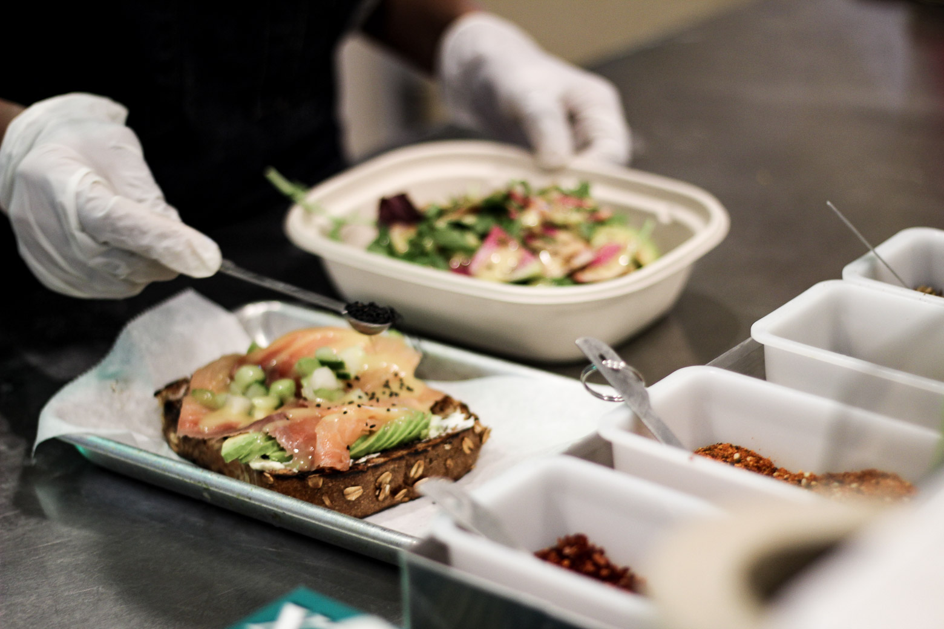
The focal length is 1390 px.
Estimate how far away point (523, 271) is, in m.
0.70
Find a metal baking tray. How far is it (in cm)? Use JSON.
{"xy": [274, 501], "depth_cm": 54.9}
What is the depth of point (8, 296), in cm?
76.8
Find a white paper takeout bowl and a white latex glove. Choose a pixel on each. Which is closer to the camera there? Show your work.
White paper takeout bowl: at (508, 303), depth: about 64.6 cm
White latex glove: at (529, 92), depth: about 84.9 cm
Compare the depths: 64.6 < 84.9
Answer: white paper takeout bowl
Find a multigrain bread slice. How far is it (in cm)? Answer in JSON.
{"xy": [350, 483], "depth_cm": 57.2}
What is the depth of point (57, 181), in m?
0.63
